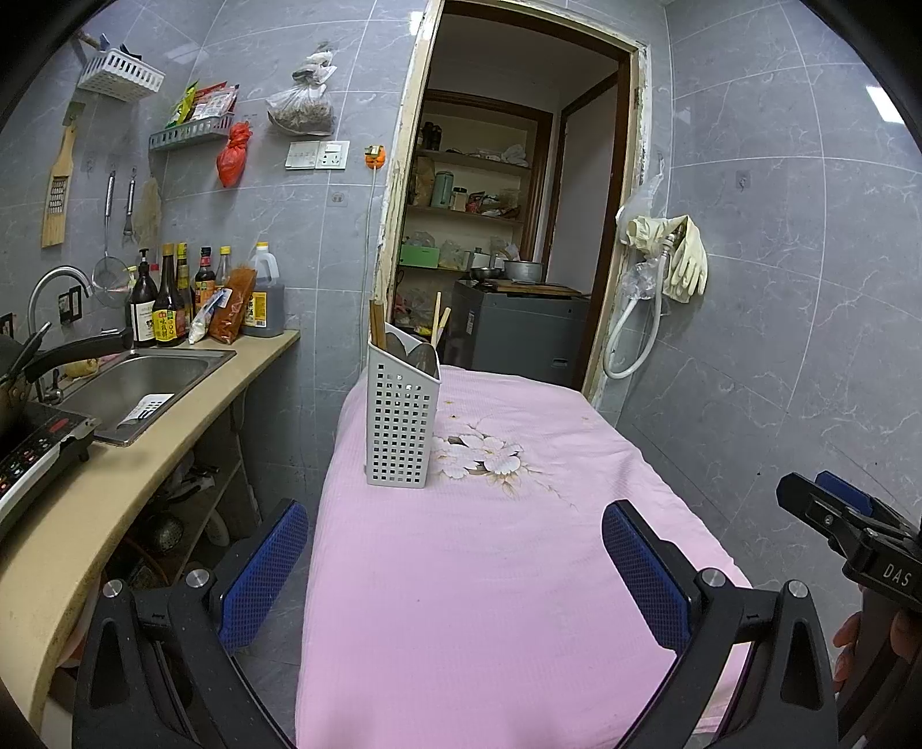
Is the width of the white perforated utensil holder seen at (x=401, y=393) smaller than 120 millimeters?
yes
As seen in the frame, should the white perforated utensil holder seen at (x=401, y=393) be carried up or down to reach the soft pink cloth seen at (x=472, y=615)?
down
